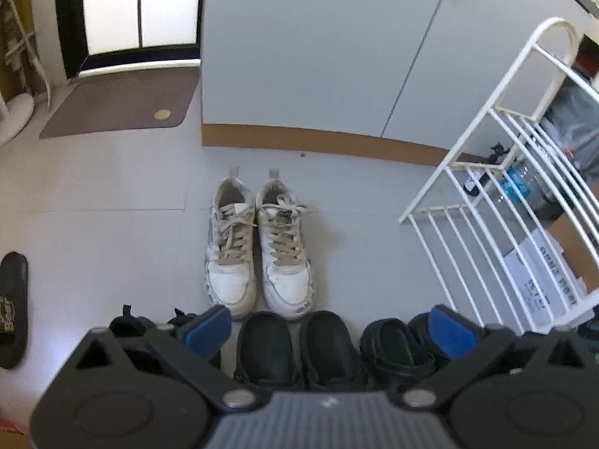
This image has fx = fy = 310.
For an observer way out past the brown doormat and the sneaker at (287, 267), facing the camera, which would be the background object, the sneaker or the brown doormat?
the sneaker
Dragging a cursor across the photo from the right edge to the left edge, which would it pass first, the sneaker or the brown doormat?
the sneaker
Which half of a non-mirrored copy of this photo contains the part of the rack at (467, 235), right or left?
right
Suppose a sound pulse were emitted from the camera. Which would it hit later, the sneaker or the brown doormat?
the brown doormat
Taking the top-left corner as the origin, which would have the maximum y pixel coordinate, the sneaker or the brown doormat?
the sneaker
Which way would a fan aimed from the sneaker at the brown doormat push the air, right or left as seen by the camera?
left
